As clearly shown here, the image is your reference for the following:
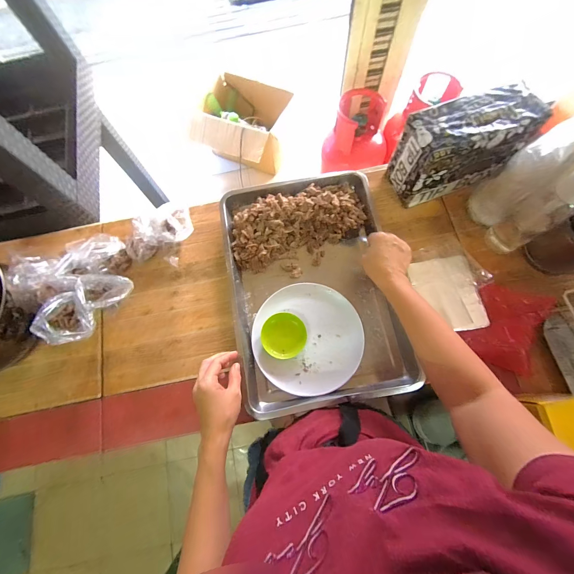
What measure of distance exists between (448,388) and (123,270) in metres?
0.661

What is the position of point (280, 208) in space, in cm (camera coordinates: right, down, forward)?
(-1.4, -16.8, 60.8)

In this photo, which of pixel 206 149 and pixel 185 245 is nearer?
pixel 185 245

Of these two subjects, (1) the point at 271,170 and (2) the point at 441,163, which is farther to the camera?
(1) the point at 271,170

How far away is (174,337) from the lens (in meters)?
0.596

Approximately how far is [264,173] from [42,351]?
1.387 meters

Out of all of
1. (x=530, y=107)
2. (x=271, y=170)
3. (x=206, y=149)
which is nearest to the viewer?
(x=530, y=107)

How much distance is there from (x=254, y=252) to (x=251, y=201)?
0.157 m

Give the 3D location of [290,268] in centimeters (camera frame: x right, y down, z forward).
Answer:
(0.8, -4.1, 62.3)

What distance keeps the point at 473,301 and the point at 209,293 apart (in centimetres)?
55.7

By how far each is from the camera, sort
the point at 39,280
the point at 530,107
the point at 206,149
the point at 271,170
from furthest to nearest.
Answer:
the point at 271,170, the point at 206,149, the point at 39,280, the point at 530,107

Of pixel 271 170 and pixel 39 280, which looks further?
pixel 271 170

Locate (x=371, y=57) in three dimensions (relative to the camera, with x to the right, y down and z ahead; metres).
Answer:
(0.323, -0.872, 1.075)

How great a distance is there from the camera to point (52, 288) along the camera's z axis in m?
0.600

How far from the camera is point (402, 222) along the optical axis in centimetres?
65.3

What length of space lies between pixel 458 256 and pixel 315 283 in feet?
1.032

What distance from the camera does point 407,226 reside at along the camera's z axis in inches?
25.73

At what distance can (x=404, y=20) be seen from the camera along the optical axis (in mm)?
986

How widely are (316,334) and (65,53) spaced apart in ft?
3.458

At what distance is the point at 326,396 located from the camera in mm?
526

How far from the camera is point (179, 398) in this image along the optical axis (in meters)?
0.565

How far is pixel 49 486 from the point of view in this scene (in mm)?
1177

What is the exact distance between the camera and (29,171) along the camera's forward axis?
1.929 feet
